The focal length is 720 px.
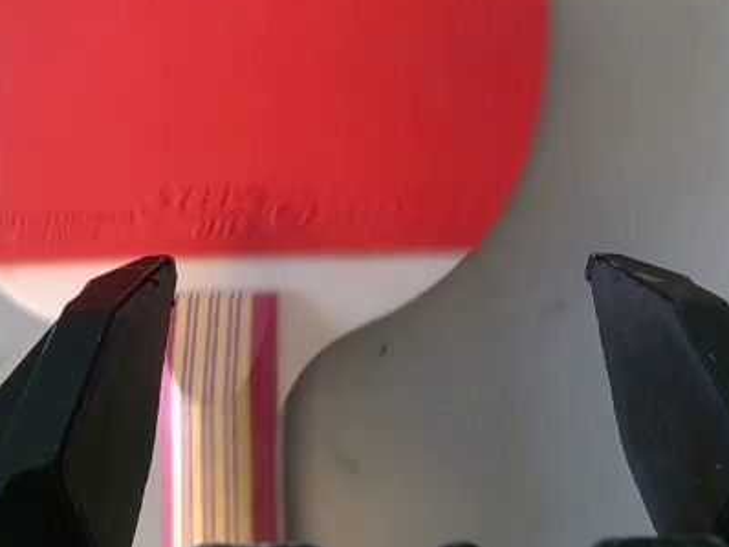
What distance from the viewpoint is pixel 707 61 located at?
15.2 centimetres

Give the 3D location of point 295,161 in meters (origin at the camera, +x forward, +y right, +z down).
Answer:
(0.152, -0.015, -0.024)

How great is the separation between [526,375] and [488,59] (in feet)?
0.221

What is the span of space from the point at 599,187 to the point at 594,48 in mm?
30

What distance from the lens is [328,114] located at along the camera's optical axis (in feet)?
0.498

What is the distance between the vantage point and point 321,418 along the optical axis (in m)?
0.154

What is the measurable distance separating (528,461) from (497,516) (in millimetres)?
13

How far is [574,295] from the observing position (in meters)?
0.154

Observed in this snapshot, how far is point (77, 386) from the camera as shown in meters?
0.085

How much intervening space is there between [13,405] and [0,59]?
106 mm

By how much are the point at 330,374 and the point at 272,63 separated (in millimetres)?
68

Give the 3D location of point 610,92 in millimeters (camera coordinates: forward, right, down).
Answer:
(153, 52, -38)

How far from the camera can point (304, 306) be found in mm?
152

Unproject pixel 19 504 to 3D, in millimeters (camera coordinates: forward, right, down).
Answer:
(75, -36, 24)

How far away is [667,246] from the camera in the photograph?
153 mm

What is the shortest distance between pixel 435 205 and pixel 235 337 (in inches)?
1.96

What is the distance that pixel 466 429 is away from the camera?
15.4 cm

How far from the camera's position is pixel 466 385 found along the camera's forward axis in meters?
0.154
